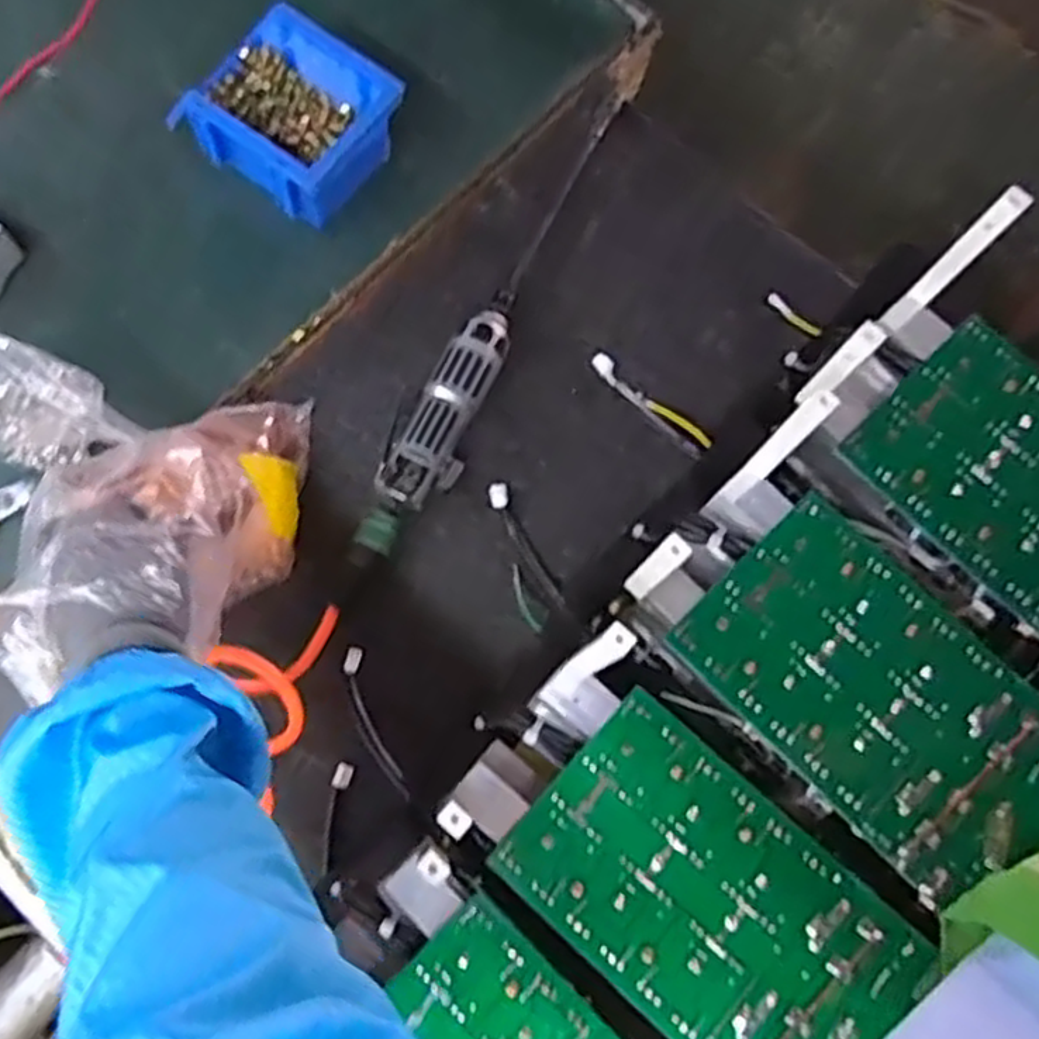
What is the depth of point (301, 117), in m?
0.649
